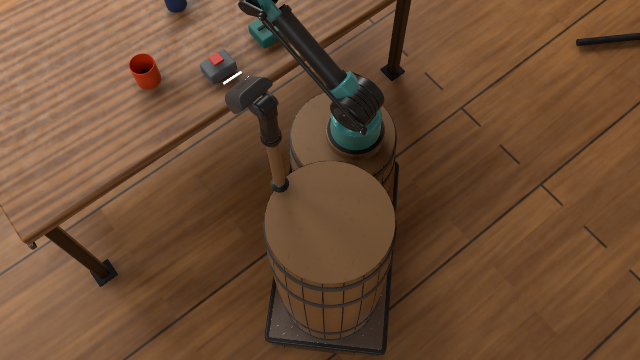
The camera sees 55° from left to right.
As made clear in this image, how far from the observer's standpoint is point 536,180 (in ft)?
9.25

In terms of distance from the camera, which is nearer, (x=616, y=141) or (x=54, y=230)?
(x=54, y=230)

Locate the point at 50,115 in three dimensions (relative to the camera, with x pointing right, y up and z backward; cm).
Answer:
(-95.0, 22.7, -216.4)

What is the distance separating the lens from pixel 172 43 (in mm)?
2283

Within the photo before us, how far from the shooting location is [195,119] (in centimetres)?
214.9

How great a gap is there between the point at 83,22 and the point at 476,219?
71.75 inches

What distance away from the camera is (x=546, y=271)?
2.64 m

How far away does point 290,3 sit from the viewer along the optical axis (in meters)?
2.35

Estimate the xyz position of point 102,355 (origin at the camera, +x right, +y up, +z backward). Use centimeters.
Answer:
(-89.5, -72.2, -252.6)

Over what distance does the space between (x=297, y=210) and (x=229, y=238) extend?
111.2 centimetres

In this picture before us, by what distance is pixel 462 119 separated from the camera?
2.96m

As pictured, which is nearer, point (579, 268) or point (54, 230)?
point (54, 230)

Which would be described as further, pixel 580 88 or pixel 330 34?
pixel 580 88

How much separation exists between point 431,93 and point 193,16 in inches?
49.26

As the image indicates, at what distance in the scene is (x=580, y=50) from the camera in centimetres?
310.9

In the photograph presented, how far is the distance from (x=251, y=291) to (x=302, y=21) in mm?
1141

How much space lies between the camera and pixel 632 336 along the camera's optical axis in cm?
252.7

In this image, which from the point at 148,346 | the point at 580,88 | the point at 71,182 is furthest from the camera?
the point at 580,88

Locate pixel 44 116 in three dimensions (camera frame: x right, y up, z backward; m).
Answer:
(-0.970, 0.224, -2.162)

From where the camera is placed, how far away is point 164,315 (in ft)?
8.50

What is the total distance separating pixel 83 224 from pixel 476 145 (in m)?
1.84

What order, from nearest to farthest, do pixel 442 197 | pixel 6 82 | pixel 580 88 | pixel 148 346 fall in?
pixel 6 82 < pixel 148 346 < pixel 442 197 < pixel 580 88

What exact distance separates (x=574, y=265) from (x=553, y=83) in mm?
928
